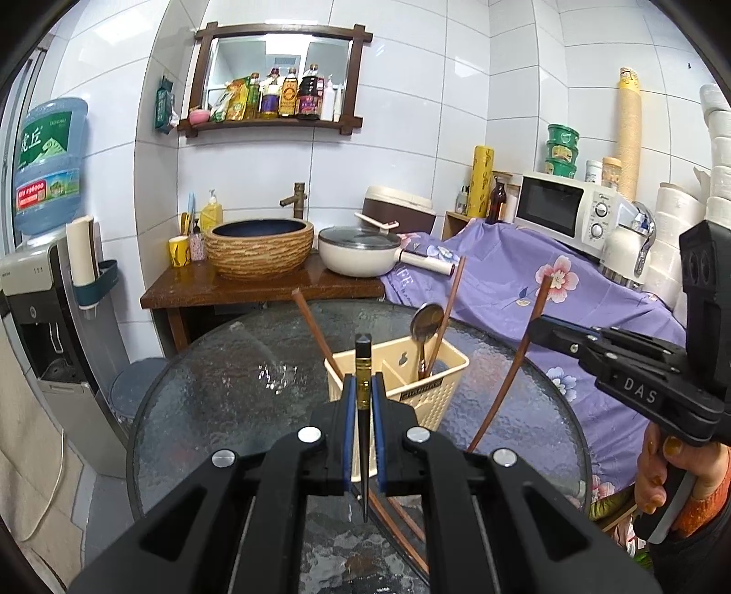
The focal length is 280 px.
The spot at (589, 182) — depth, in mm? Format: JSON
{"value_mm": 654}

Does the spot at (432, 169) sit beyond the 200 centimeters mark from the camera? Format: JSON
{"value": false}

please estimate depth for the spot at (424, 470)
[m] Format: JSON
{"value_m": 0.065}

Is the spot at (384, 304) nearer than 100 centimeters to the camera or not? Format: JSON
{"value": true}

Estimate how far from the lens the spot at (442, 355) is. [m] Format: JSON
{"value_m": 0.323}

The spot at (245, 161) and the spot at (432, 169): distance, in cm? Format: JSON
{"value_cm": 88.1}

